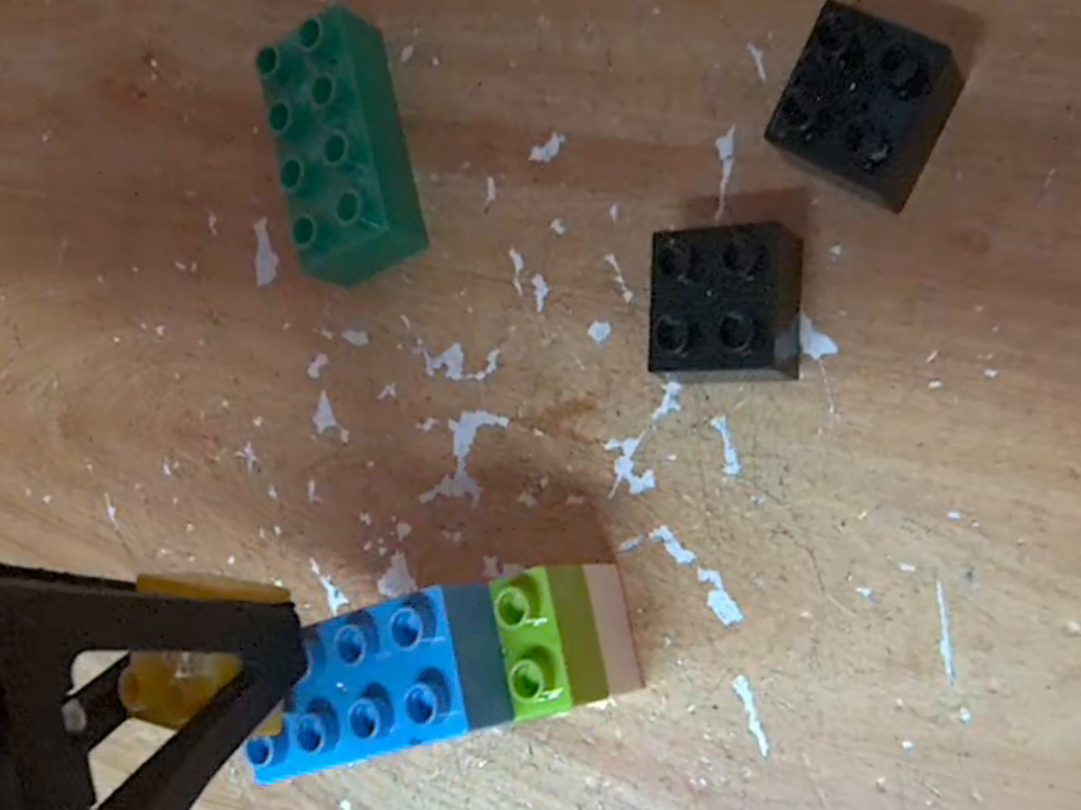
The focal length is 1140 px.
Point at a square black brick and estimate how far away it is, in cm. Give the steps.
Position in the image: (722, 274)
Edges: (651, 298), (800, 300)
Size in pixels = √((800 − 651)² + (300 − 298)²) = 149 px
Real size ≈ 3.5 cm
Depth = focal length × real size / size in pixels = 1140 × 3.5 / 149 = 26.8 cm
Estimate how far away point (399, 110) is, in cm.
33.0
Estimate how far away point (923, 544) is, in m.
0.26
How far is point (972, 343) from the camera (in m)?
0.26
